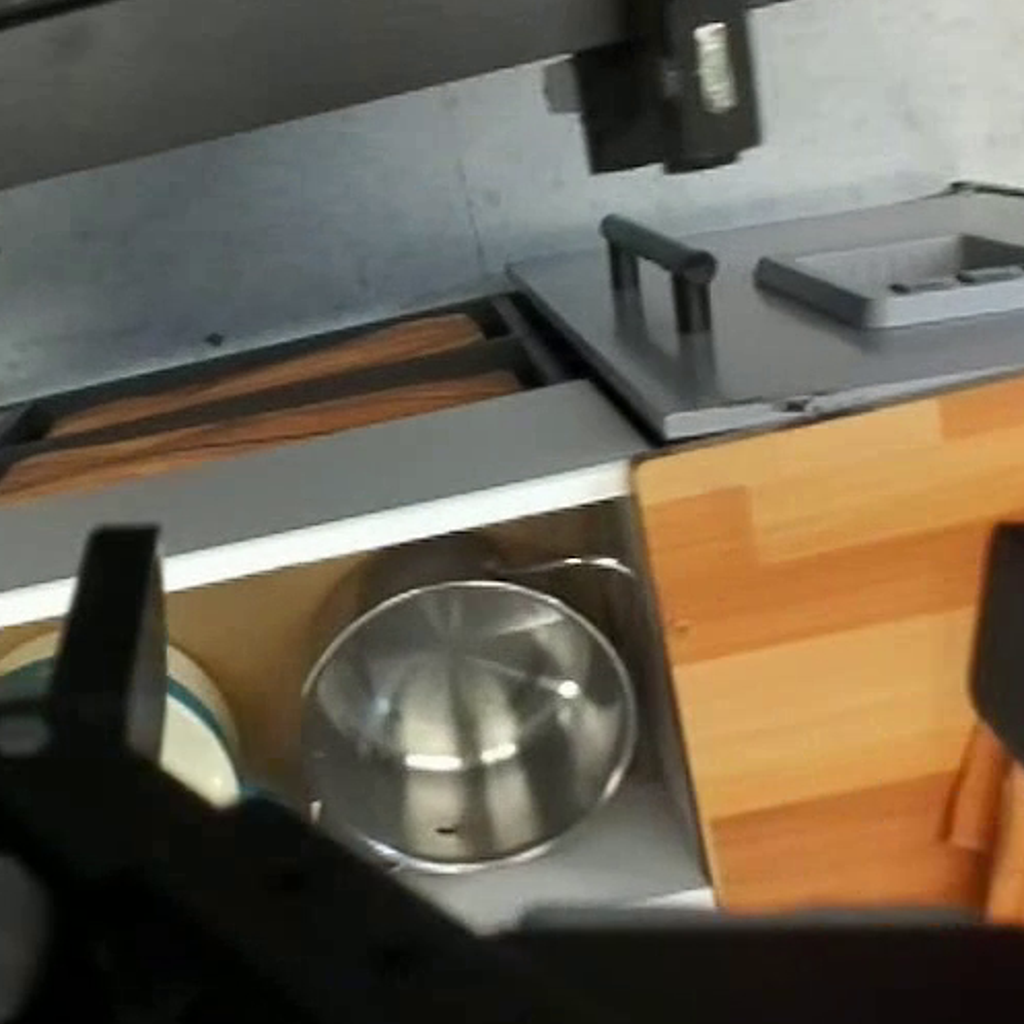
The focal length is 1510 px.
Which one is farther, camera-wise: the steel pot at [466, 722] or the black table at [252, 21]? the steel pot
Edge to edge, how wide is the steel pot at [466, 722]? 13.2 centimeters
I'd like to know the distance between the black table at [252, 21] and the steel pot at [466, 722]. 34.2 centimeters
